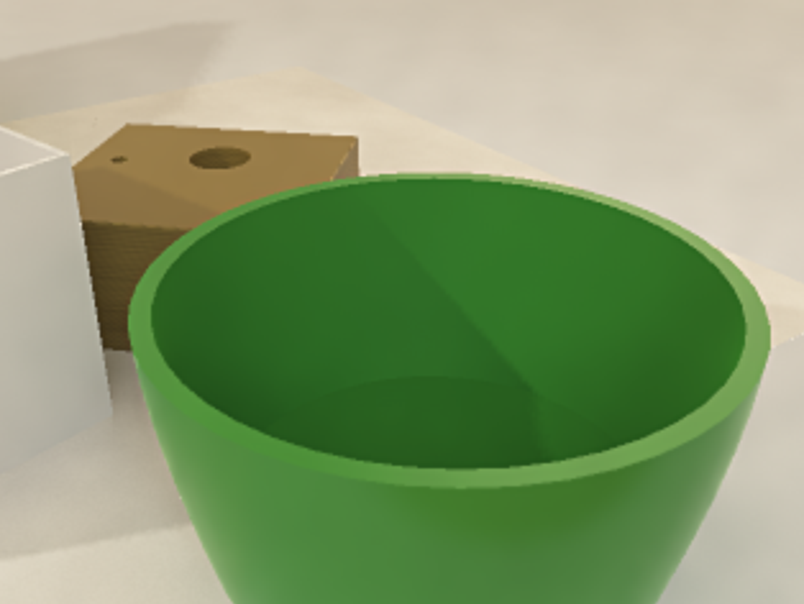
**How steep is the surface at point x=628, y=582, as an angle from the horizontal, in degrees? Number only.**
79

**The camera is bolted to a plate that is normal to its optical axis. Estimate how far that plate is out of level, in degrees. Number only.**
61

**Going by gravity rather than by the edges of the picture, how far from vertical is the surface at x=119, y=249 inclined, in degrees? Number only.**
0

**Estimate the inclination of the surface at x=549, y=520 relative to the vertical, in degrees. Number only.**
5

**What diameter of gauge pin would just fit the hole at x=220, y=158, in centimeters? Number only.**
2.1

